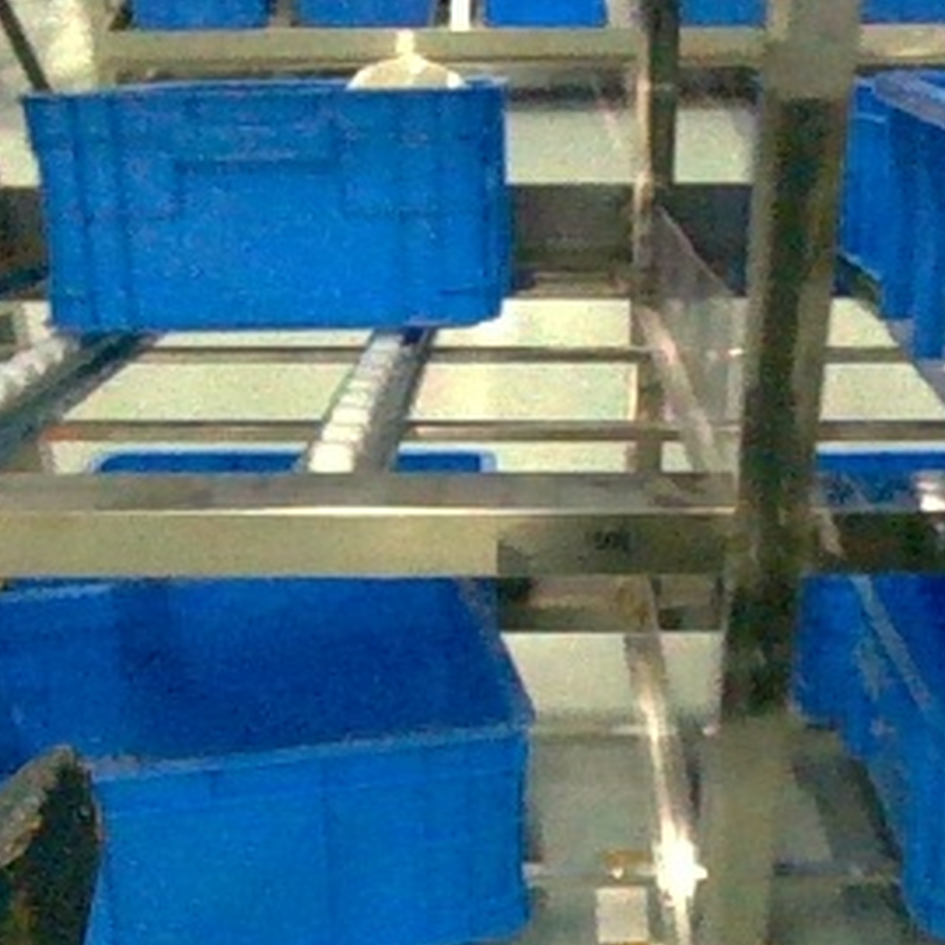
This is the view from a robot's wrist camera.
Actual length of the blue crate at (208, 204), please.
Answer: 31.1cm or so.
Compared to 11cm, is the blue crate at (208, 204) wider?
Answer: Yes
